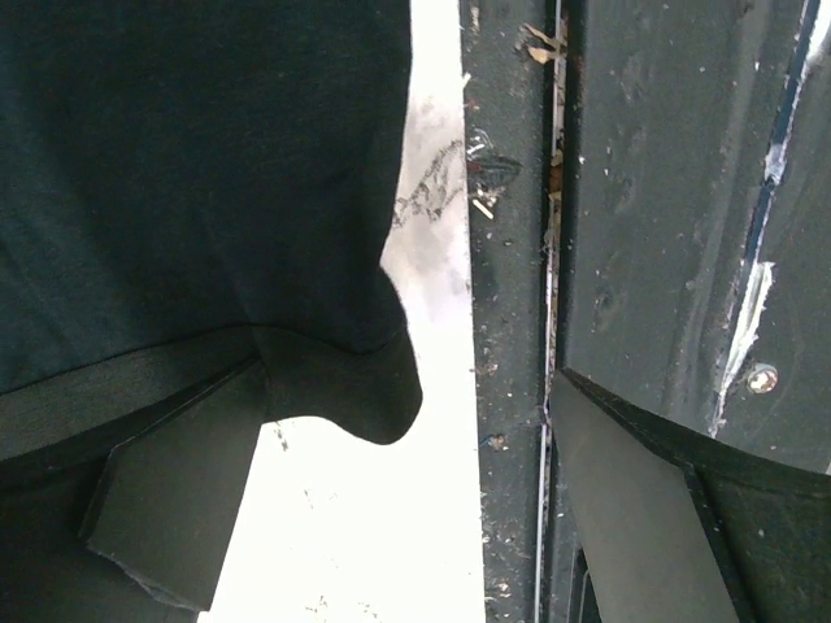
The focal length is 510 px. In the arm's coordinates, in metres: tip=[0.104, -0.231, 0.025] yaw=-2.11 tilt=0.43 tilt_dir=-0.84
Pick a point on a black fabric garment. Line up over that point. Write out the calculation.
Black fabric garment: pixel (200, 152)
Going straight down, the gripper lands at: (396, 375)
Error right in the picture ≈ -0.044 m
Error up in the picture ≈ 0.066 m
Picture right, in the arm's axes = (cos(yaw), sin(yaw)) = (cos(-2.11), sin(-2.11)) = (-0.513, -0.858)
Picture up, in the arm's axes = (-sin(yaw), cos(yaw)) = (0.858, -0.513)
Move = error right * picture right + error up * picture up = -0.044 * (-0.513, -0.858) + 0.066 * (0.858, -0.513) = (0.079, 0.004) m
New position = tip + move = (0.104, -0.231) + (0.079, 0.004) = (0.183, -0.227) m
Length of the move = sqrt(0.079^2 + 0.004^2) = 0.079 m
Lined up before moving (within 0.02 m)? 0.079 >= 0.02, so no
